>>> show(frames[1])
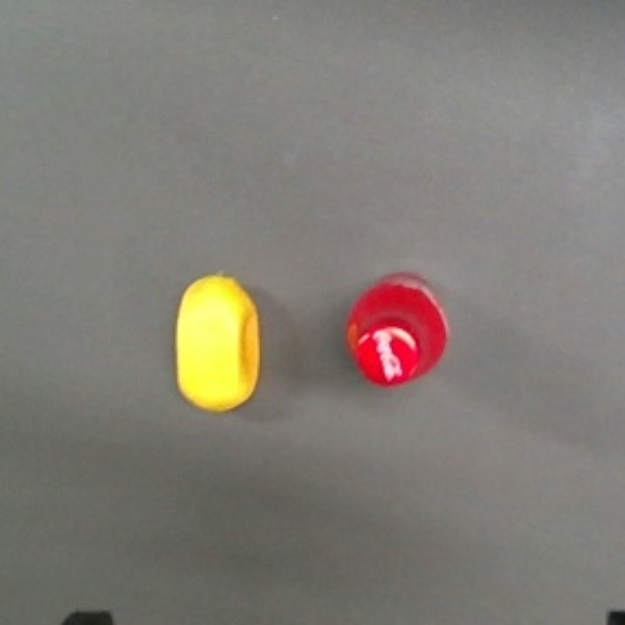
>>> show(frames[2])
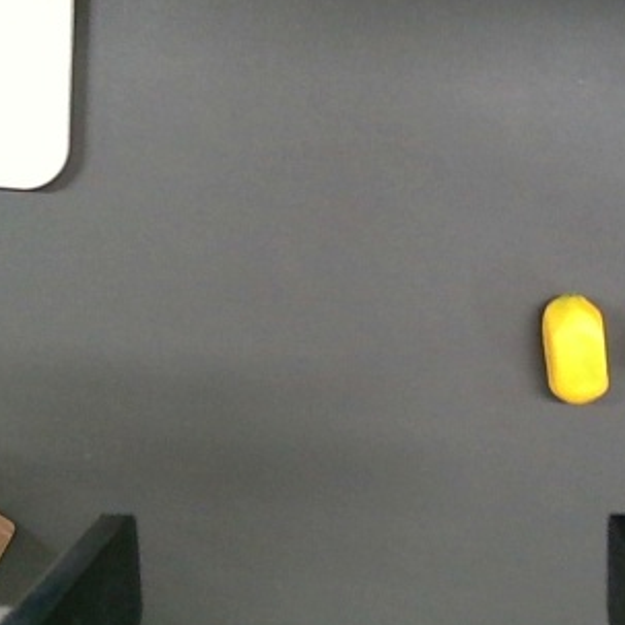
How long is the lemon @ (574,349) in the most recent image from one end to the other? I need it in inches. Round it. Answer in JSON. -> {"result_in": 3}
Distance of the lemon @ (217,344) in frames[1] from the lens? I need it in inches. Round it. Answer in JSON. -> {"result_in": 19}
